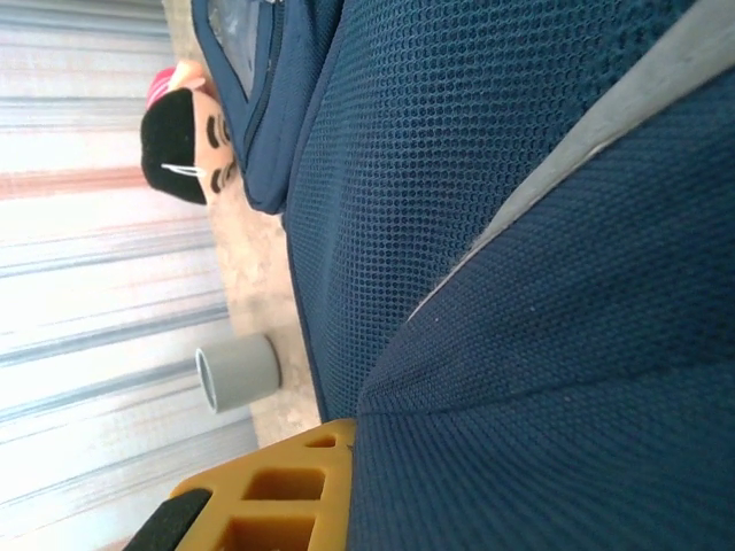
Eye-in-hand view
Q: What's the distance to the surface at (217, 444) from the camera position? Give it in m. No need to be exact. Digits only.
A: 0.70
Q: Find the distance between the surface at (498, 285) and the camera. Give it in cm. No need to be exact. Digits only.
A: 8
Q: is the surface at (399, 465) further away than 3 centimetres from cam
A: Yep.
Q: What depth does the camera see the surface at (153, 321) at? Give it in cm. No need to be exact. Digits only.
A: 67
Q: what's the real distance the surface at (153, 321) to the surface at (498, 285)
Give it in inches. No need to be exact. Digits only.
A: 27
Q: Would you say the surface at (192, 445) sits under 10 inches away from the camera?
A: Nope.
